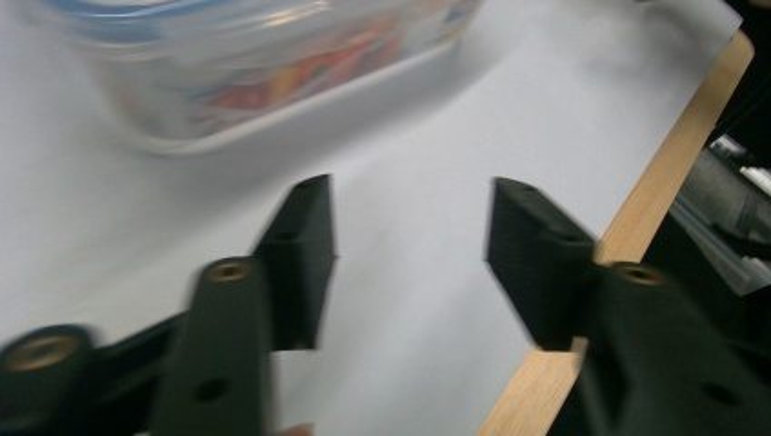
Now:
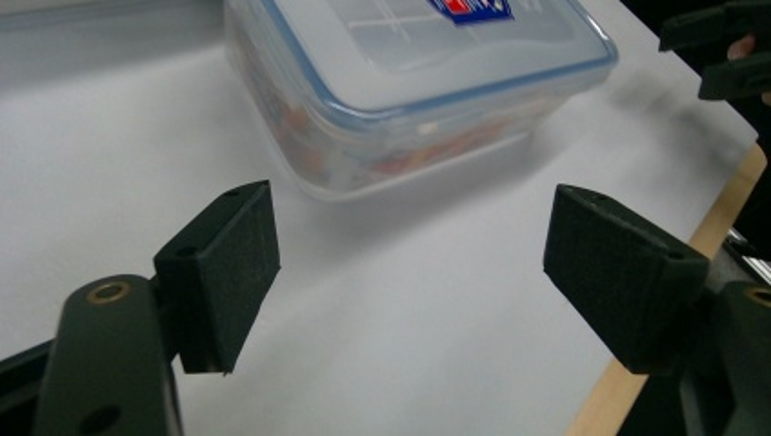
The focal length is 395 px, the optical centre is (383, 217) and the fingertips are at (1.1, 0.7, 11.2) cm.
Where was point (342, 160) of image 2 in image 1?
[159, 95]
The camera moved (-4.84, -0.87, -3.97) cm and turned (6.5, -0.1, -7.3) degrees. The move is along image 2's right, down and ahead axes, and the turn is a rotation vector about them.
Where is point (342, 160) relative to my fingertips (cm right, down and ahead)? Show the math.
Match in image 1: (159, 95)
Lens distortion: small
Without the rotation = (159, 95) rotated by (-6.5, 0.1, 7.3) degrees = (181, 116)
Disparity in x = 181 - 342 = -161 px
Pixels from centre = 181 - 383 = -202 px
Depth = (focal length × move right - pixels from centre × move ahead) / disparity = (395 × (-4.84) - (-202) × (-3.97)) / (-161) = (-1911.8 - 801.94) / (-161) = -2713.74 / (-161) = 16.9 cm
Right of the camera = (x - centre x) × depth / focal length = (342 - 383) × 16.9 / 395 = -1.8 cm
Down from the camera = (y - centre y) × depth / focal length = (160 - 217) × 16.9 / 395 = -2.4 cm
From the fingertips = (right, down, depth) - fingertips = (-1.8, -2.4, 16.9) - (1.1, 0.7, 11.2) = (-2.9, -3.1, 5.7) cm
Is that point where the fingertips would close? no
